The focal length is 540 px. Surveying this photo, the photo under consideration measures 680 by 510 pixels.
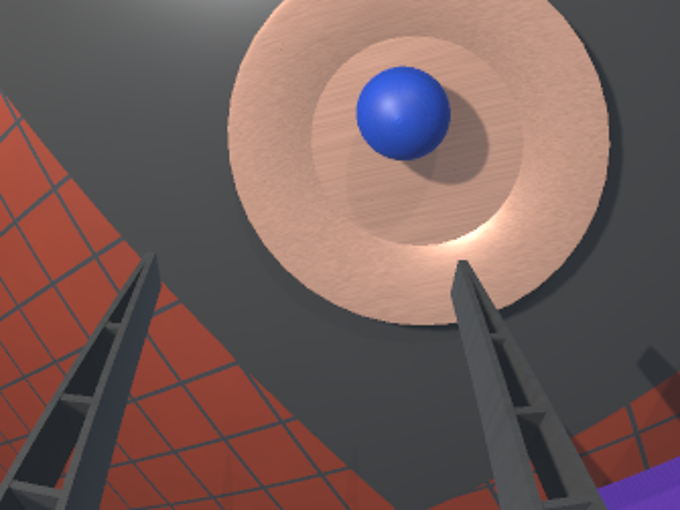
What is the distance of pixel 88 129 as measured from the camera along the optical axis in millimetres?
279

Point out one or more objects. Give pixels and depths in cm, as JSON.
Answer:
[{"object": "ball", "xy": [402, 112], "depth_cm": 20.0}, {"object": "plate", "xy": [445, 202], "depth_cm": 25.1}]

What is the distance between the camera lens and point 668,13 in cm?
19.7

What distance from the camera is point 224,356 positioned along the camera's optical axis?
1.054 ft

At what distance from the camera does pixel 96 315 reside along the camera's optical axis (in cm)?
33.3

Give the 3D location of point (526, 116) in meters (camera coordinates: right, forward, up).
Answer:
(0.084, 0.226, 0.061)

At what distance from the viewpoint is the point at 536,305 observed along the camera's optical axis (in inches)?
10.48

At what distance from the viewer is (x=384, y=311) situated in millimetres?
268

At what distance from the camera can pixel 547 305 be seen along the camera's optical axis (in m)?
0.265

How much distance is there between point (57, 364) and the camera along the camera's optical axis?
0.363 meters
